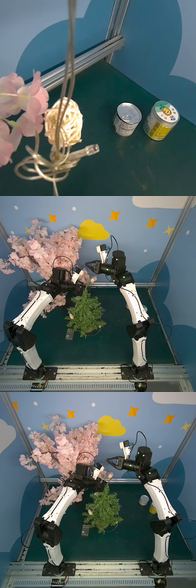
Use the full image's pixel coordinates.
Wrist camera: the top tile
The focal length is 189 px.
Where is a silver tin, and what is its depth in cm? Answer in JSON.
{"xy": [127, 120], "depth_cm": 53.7}
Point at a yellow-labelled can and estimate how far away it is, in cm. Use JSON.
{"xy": [161, 121], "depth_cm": 55.3}
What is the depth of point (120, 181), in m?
0.470
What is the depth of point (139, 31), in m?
0.682
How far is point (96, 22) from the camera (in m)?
0.628
